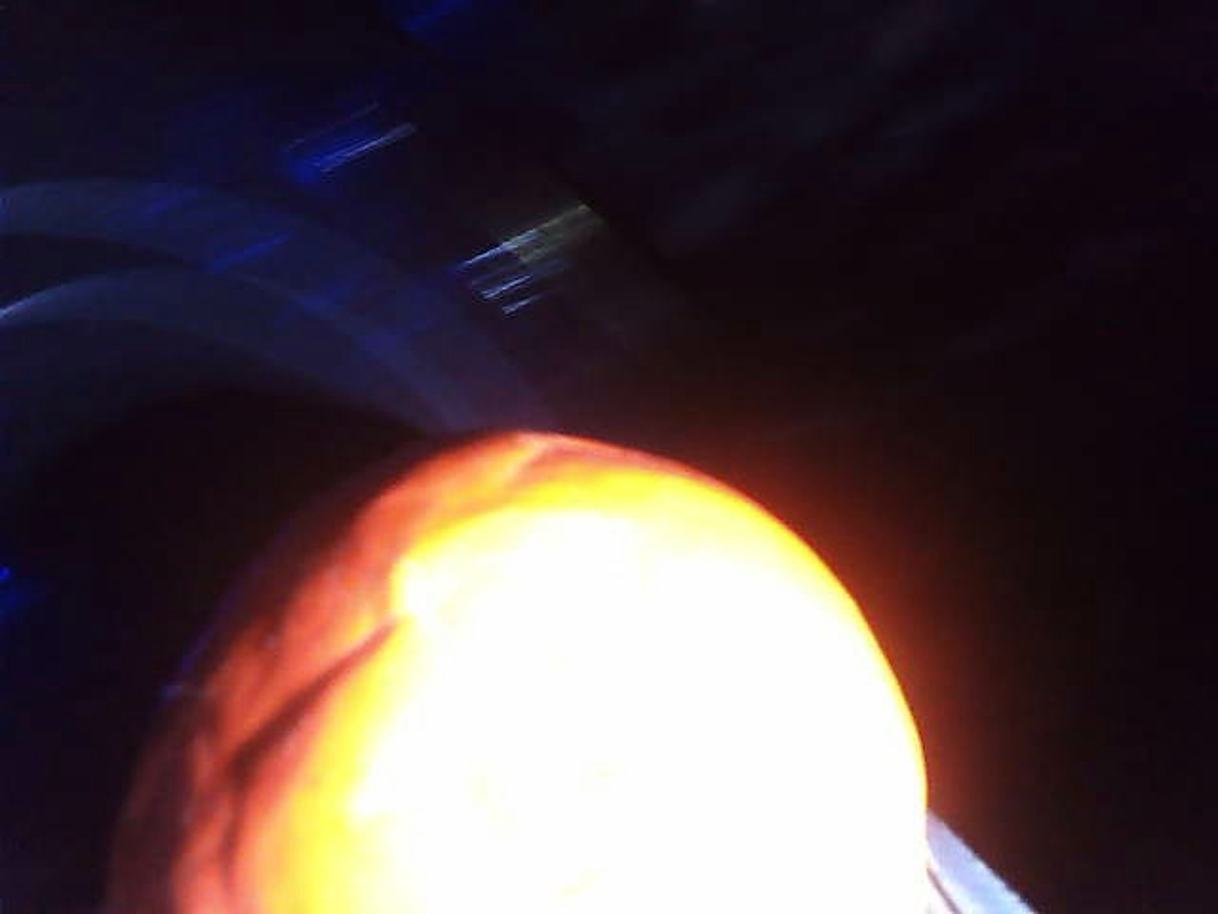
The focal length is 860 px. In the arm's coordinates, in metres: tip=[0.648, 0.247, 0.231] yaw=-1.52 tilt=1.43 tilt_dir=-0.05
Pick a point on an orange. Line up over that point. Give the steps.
Orange: pixel (554, 707)
Where the gripper would land: (538, 791)
Error right in the picture: about -0.006 m
Error up in the picture: about 0.002 m
Picture right, in the arm's axes = (cos(yaw), sin(yaw)) = (cos(-1.52), sin(-1.52)) = (0.051, -0.999)
Picture up, in the arm's axes = (-sin(yaw), cos(yaw)) = (0.999, 0.051)
Move = error right * picture right + error up * picture up = -0.006 * (0.051, -0.999) + 0.002 * (0.999, 0.051) = (0.002, 0.006) m
New position = tip + move = (0.648, 0.247) + (0.002, 0.006) = (0.650, 0.253) m
Distance to move = sqrt(0.002^2 + 0.006^2) = 0.006 m
Lined up before moving (within 0.02 m)? 0.006 < 0.02, so yes
